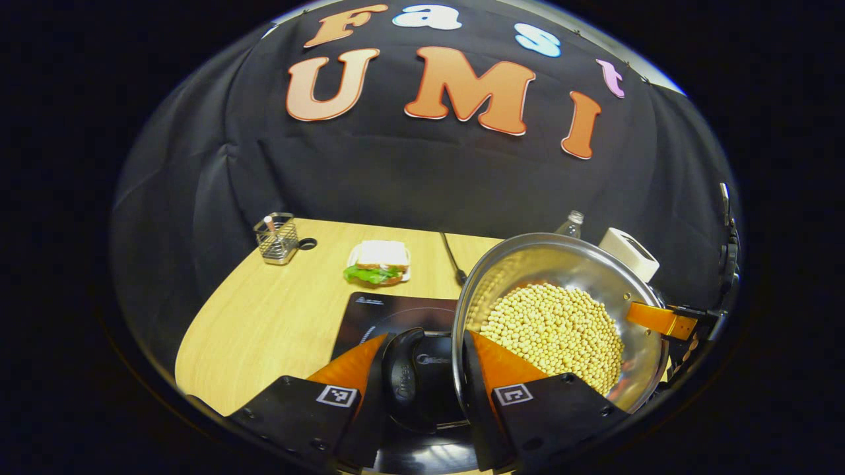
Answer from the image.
The sandwich has a width of eleven centimetres.
The distance from the camera to the sandwich is forty-one centimetres.
The distance between the lens and the metal pot is twenty-one centimetres.
